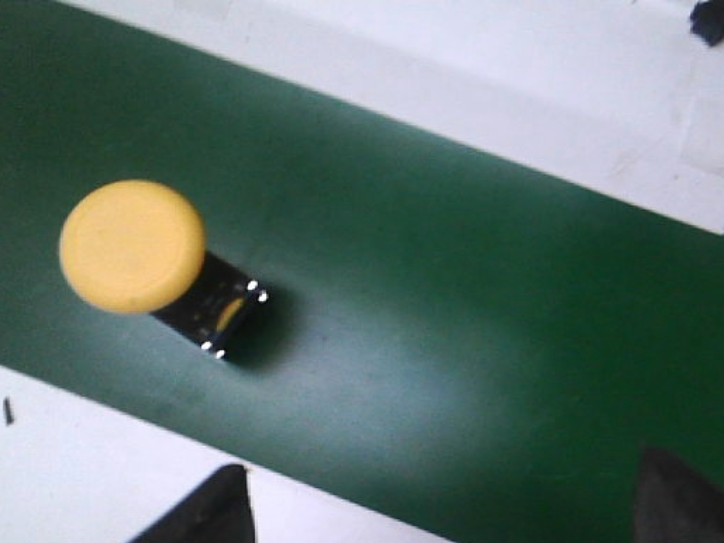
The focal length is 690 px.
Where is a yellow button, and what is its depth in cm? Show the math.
Position in the image: (134, 238)
Endpoints: (59, 246), (204, 246)
Size in pixels = 204 - 59 = 145 px
Real size ≈ 3.6 cm
Distance = focal length * real size / size in pixels = 690 * 3.6 / 145 = 17.1 cm
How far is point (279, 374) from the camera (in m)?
0.257
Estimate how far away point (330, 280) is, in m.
0.265
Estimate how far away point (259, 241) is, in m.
0.268
